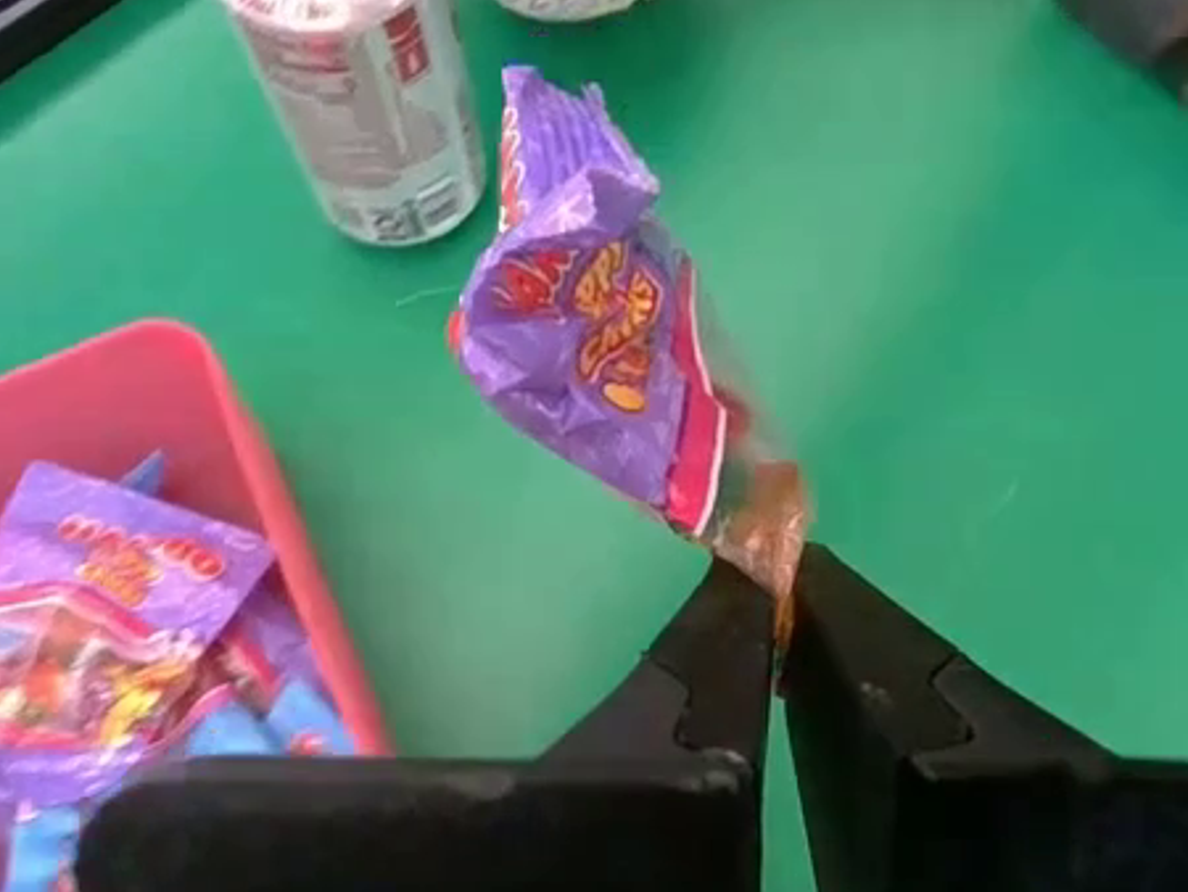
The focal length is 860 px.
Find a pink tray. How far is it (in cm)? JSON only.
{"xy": [130, 397], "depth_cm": 25.5}
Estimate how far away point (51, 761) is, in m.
0.21
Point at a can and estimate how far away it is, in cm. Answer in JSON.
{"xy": [341, 14], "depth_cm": 23.0}
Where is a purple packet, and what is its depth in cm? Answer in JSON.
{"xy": [582, 339], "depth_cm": 8.1}
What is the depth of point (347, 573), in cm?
28.7
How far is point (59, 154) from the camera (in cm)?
33.8
